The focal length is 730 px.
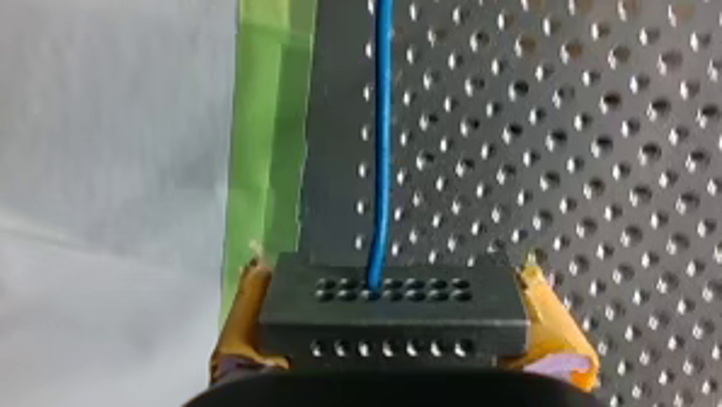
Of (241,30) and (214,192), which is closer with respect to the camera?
(241,30)

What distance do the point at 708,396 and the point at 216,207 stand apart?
271 millimetres

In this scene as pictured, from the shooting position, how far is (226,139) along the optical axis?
0.39 meters

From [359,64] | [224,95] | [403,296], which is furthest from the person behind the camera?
[224,95]

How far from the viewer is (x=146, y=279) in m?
0.44

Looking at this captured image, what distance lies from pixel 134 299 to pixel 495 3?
11.05 inches

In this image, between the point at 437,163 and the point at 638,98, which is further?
the point at 437,163

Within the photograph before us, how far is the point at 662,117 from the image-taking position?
31.6cm

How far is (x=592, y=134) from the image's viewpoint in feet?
1.07

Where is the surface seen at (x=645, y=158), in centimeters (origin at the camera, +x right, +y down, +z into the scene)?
(12.8, -2.0, 32.5)

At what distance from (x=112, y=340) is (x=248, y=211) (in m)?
0.15

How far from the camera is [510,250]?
36.0 cm

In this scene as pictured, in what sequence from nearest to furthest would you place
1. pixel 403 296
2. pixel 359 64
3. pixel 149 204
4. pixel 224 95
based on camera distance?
pixel 403 296
pixel 359 64
pixel 224 95
pixel 149 204

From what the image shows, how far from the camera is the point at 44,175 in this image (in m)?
0.45

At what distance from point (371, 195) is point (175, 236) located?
0.13 m

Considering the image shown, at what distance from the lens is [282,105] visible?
1.206ft

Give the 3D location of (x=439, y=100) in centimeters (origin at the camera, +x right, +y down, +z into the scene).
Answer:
(3.7, -4.9, 34.2)

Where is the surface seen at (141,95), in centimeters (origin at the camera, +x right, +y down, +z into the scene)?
(-11.8, -5.8, 39.7)

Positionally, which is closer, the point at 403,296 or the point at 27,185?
the point at 403,296

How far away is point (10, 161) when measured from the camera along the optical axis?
454 millimetres

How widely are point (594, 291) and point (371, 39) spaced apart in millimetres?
163

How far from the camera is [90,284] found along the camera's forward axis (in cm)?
46.3

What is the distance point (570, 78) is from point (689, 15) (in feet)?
0.17
